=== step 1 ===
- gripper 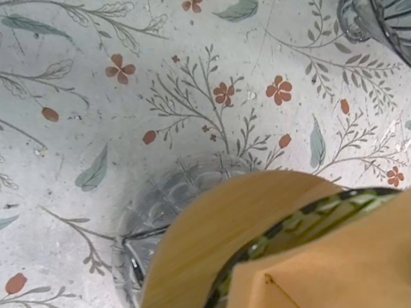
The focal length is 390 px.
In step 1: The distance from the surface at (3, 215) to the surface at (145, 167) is 7.4 cm.
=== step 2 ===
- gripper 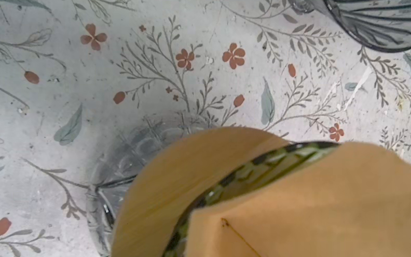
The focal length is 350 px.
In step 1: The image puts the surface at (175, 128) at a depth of 24.0 cm.
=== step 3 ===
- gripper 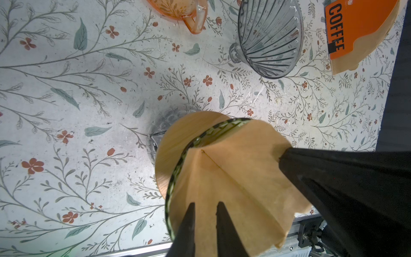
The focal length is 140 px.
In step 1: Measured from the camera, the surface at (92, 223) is 23.0 cm away.
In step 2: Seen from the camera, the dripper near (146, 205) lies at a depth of 13.1 cm.
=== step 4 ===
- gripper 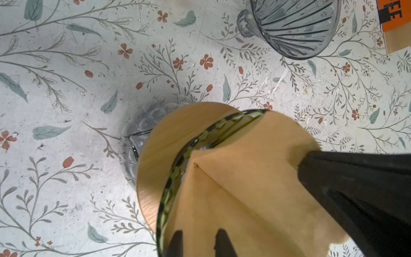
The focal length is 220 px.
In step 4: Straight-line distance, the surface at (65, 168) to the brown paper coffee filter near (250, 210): 18.3 cm.
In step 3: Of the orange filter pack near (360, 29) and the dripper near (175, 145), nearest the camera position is the dripper.
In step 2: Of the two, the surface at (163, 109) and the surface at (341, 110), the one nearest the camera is the surface at (163, 109).
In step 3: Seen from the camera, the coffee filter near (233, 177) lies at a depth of 13.6 cm.
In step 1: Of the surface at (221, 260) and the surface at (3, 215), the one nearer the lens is the surface at (221, 260).
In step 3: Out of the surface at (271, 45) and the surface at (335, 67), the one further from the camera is the surface at (335, 67).
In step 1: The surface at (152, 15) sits 24.0 cm from the camera.
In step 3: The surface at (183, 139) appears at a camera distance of 13.2 cm.
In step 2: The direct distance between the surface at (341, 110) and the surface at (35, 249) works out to 24.4 cm.
